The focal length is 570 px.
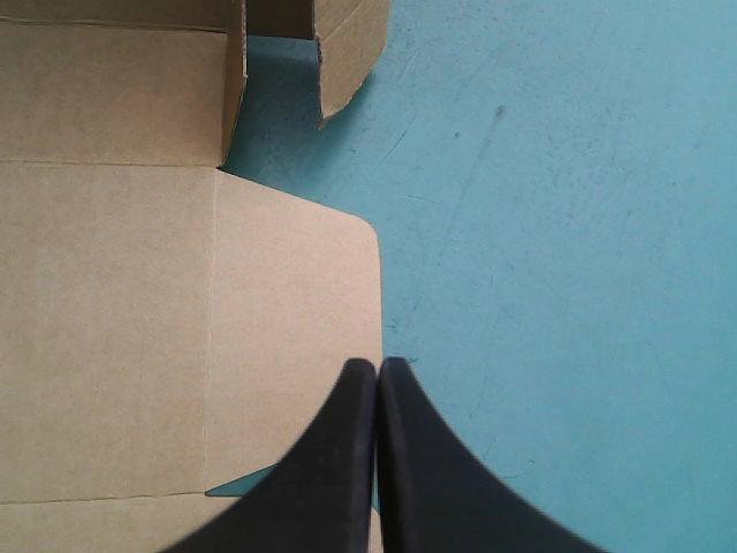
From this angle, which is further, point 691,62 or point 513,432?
point 691,62

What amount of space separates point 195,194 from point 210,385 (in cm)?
11.3

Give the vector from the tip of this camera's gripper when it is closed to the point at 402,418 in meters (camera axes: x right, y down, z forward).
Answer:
(0.004, -0.005, -0.030)

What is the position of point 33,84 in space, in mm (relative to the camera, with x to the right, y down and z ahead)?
(-198, -98, 341)

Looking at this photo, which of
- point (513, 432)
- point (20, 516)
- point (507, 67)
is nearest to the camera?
point (20, 516)

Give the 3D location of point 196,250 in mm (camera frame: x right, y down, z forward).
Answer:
(-100, 1, 332)

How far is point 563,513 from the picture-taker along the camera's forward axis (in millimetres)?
331

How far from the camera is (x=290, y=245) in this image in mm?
346

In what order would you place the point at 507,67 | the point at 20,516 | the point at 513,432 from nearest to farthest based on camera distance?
the point at 20,516, the point at 513,432, the point at 507,67

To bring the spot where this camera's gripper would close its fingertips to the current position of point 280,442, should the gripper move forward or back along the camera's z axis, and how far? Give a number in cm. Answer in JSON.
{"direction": "forward", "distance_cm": 18.9}

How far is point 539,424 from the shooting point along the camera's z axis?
343 mm

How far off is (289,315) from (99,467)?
0.123m

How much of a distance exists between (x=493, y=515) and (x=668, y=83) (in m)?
0.451

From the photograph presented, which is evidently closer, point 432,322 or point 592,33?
point 432,322

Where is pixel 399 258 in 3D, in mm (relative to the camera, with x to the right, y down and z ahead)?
(20, 6, 358)

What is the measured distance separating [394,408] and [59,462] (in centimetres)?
26.4

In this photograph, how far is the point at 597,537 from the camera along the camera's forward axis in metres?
0.330

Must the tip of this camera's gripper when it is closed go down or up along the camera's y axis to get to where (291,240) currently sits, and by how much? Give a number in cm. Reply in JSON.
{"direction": "up", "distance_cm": 3.8}

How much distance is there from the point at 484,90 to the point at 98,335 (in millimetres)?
294

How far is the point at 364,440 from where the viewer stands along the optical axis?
0.286ft

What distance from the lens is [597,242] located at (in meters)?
0.384

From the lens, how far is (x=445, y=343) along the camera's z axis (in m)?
0.348

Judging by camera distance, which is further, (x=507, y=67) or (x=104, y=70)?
(x=507, y=67)

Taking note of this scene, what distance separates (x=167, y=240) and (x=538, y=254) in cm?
23.3

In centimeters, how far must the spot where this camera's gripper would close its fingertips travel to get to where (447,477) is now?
4.7

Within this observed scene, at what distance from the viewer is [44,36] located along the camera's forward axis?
0.351 metres

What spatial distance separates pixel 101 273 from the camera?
0.319m
